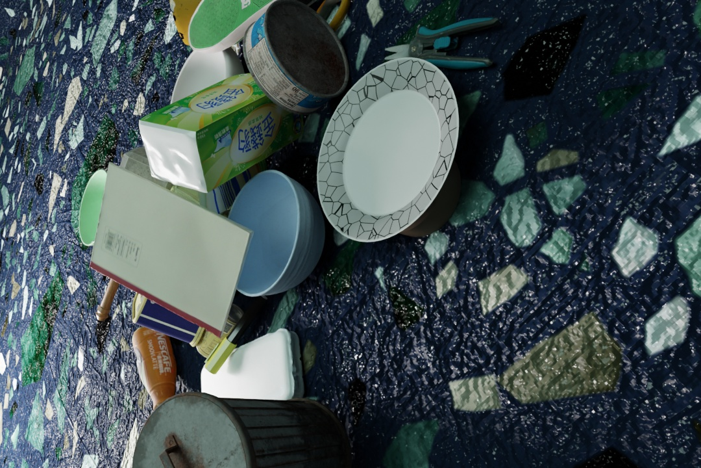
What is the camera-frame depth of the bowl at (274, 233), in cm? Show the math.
Opposite edges: (274, 170), (274, 294)
Physical size across the line of sight ≈ 15.1 cm
Apparent size = 294 − 170 = 124 px
Focal length ≈ 600 px
Distance from the camera = focal length × physical size ÷ apparent size = 600 × 15.1 ÷ 124 = 73.1 cm
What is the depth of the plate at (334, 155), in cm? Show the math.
Opposite edges: (389, 60), (389, 238)
Physical size across the line of sight ≈ 18.0 cm
Apparent size = 238 − 60 = 178 px
Distance from the camera = focal length × physical size ÷ apparent size = 600 × 18.0 ÷ 178 = 60.7 cm
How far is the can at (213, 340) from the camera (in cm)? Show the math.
Opposite edges: (239, 307), (199, 353)
Physical size across the line of sight ≈ 8.5 cm
Apparent size = √((239 − 199)² + (353 − 307)²) = 61 px
Distance from the camera = focal length × physical size ÷ apparent size = 600 × 8.5 ÷ 61 = 83.6 cm
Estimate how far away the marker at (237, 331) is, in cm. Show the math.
Opposite edges: (265, 298), (207, 371)
Physical size across the line of sight ≈ 12.3 cm
Apparent size = √((265 − 207)² + (371 − 298)²) = 93 px
Distance from the camera = focal length × physical size ÷ apparent size = 600 × 12.3 ÷ 93 = 79.4 cm
